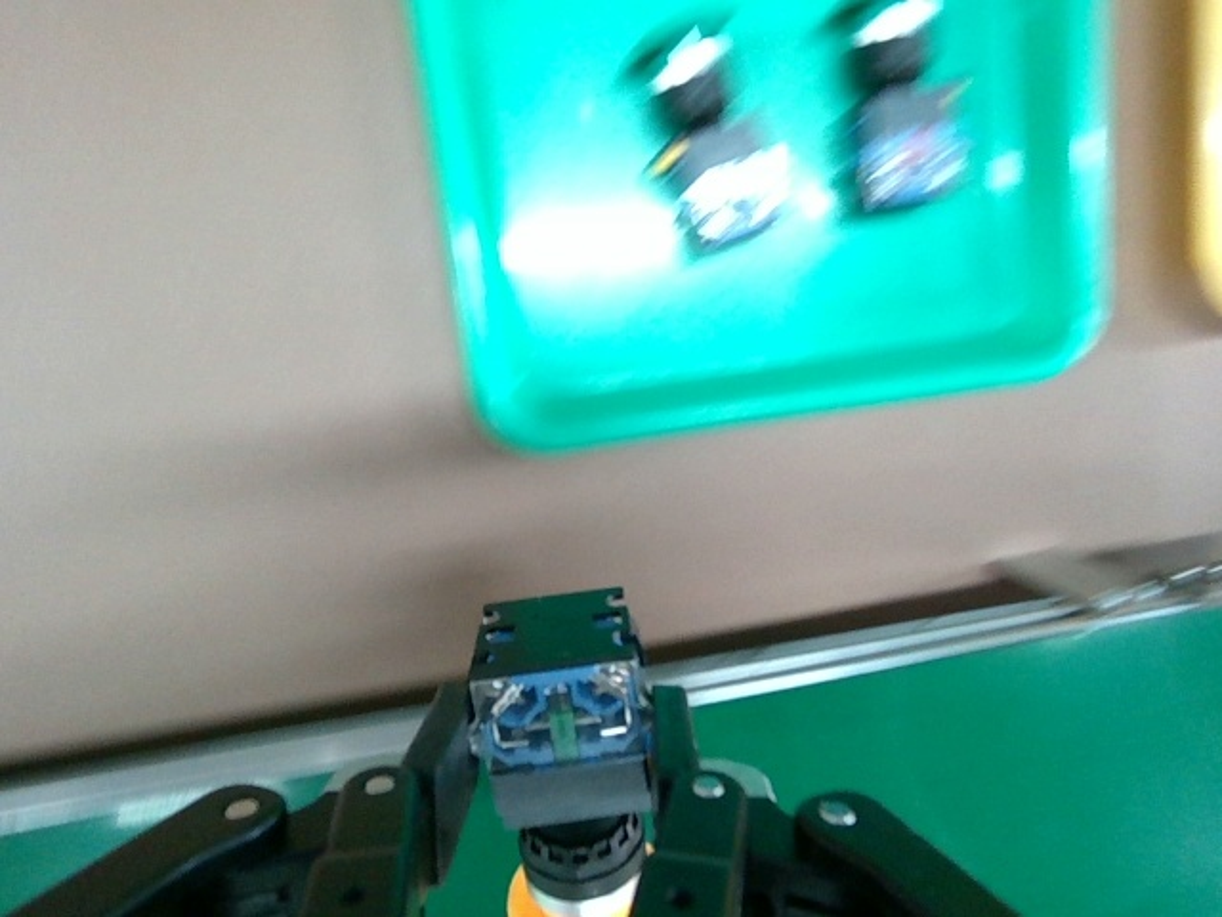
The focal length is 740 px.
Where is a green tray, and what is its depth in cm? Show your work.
Location: (604, 335)
Edges: (447, 225), (1106, 225)
Apparent size = 1106 - 447 = 659 px
Real size: about 25.7 cm
Distance = focal length * real size / apparent size = 740 * 25.7 / 659 = 28.9 cm
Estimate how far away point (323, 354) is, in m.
0.295
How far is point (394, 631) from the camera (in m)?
0.318
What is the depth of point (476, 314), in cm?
27.5
